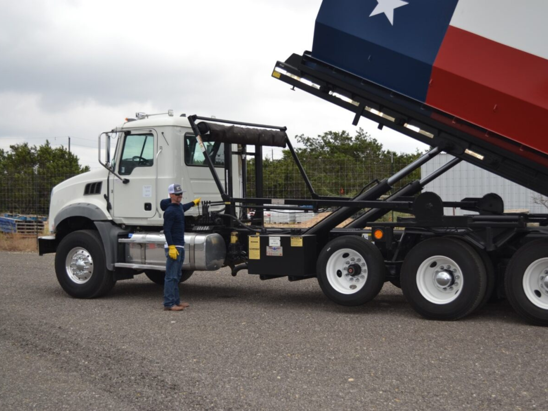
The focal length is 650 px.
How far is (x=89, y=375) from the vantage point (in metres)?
5.88

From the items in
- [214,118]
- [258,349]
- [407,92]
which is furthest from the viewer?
[214,118]

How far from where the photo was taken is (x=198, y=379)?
18.6ft

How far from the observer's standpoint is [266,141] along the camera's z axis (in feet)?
34.4

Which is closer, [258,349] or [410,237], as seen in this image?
[258,349]

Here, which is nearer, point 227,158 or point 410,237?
point 410,237

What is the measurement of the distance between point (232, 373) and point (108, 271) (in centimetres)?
506

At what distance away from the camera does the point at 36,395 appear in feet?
17.6

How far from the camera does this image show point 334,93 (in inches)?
347

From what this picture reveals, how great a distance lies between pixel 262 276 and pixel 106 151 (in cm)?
322

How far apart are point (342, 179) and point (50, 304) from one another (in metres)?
8.15

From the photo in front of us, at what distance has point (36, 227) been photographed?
20.7 metres

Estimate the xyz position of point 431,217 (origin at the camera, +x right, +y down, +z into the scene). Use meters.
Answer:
(2.02, 0.16, 8.31)

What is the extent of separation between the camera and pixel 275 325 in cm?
798

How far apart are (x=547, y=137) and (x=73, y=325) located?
6123 mm

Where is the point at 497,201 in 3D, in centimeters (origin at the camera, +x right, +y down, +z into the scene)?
(340, -6, 980)

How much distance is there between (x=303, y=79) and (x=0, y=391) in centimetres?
545

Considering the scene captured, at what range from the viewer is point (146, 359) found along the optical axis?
6418mm

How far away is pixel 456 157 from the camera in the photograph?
884 cm

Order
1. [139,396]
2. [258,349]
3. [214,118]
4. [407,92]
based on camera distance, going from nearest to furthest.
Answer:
1. [139,396]
2. [258,349]
3. [407,92]
4. [214,118]

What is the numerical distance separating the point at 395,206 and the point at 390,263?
0.79 meters

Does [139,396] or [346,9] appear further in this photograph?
[346,9]

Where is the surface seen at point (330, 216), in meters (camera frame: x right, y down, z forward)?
(0.84, 0.17, 9.49)
